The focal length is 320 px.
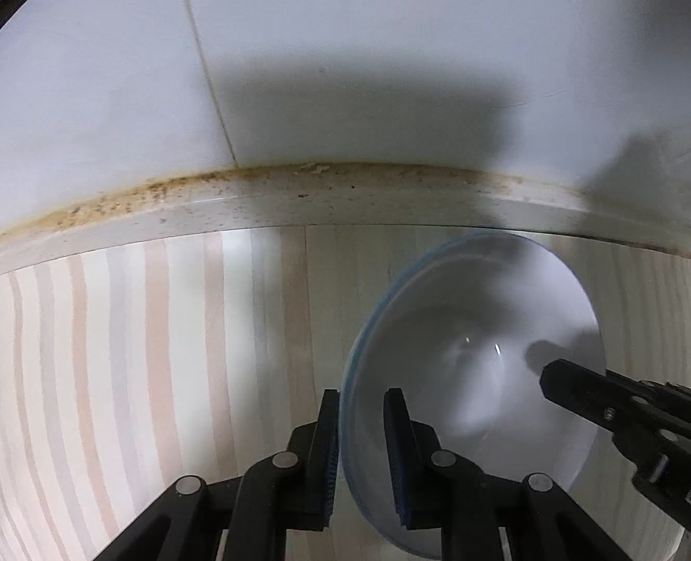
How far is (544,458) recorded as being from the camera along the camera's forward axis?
121mm

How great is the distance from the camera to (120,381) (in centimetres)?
14.5

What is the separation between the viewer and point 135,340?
15.1 centimetres

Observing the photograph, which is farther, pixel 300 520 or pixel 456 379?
pixel 456 379

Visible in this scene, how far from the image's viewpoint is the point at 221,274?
0.166 meters

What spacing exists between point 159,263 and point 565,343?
0.226 meters

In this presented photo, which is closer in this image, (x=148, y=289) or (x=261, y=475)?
(x=261, y=475)

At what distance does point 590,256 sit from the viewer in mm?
206

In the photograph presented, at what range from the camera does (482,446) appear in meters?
0.141

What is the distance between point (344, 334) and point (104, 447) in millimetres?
169

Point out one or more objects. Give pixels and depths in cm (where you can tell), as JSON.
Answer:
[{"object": "white tiled wall", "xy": [357, 66]}, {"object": "pale striped wooden counter", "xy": [123, 352], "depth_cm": 14.9}, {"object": "white bowl", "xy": [487, 326], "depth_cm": 14.7}]

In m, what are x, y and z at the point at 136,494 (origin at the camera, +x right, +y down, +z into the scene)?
(-0.131, 0.124, 0.128)

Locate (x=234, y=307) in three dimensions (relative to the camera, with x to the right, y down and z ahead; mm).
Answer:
(-60, 13, 163)

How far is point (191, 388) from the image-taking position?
150 millimetres

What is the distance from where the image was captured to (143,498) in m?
0.128

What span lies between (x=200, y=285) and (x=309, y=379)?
0.079 metres

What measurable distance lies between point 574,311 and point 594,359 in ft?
0.091

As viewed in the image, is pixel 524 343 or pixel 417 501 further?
pixel 524 343
